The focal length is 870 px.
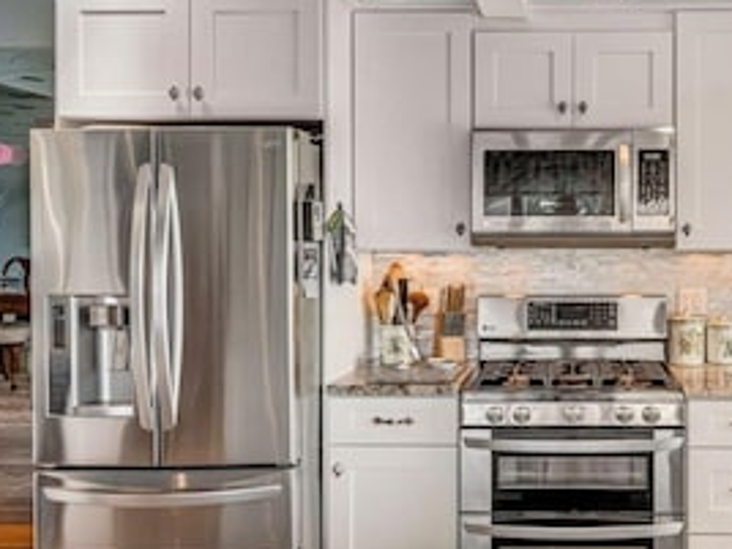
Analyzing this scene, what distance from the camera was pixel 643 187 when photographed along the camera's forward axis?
3060mm

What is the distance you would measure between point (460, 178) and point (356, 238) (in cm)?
45

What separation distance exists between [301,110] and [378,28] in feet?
1.58

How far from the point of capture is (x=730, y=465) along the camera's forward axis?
2743mm

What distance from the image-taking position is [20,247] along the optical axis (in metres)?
10.1

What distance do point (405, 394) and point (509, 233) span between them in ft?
2.30

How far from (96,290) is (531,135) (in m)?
1.53

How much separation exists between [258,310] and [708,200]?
65.1 inches

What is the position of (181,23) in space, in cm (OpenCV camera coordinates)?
(-62, -88, 322)

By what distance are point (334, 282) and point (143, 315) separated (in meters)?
0.65

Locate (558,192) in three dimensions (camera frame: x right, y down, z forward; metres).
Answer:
(0.71, -0.30, 3.13)

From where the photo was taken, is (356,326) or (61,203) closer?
(61,203)

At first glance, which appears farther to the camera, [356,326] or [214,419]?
[356,326]

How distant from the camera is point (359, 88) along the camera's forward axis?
3358 mm

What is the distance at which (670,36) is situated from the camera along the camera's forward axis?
3078mm

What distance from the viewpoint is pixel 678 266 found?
340 centimetres

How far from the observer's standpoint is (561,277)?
11.6ft

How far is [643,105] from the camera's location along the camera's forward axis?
3111mm

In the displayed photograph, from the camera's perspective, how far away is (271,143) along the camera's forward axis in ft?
9.48

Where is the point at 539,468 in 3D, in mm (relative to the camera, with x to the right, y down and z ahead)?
(573, 635, 2847)
